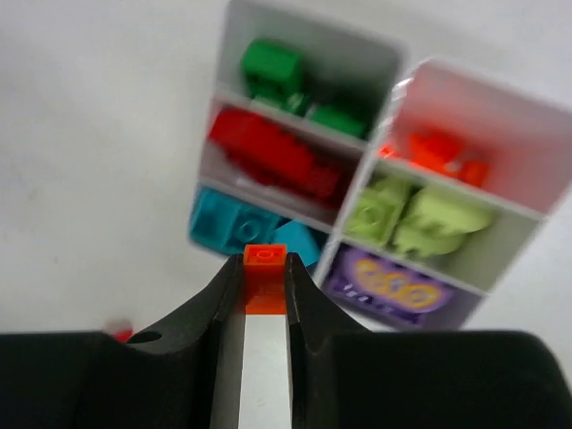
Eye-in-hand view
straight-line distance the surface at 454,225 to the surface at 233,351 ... 192 millimetres
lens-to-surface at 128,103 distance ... 329 millimetres
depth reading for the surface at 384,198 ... 255 millimetres
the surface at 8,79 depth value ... 339 millimetres
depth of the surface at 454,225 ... 244 millimetres
